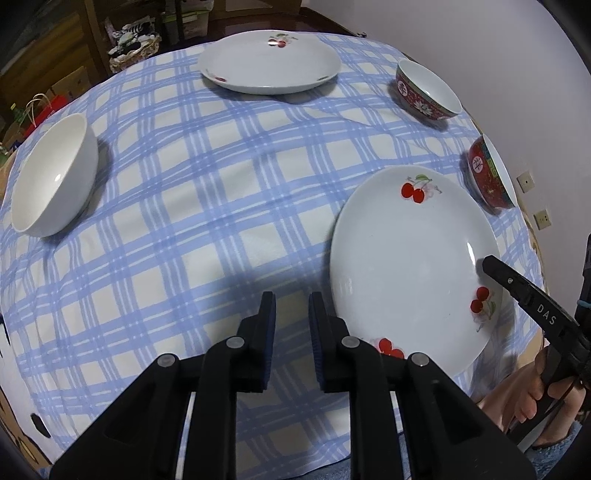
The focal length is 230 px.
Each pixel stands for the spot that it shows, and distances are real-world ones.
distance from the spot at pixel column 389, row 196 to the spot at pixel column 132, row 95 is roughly 322 millimeters
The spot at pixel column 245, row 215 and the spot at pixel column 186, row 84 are 202 millimeters apart.
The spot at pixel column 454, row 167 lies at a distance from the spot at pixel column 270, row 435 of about 361 millimeters.
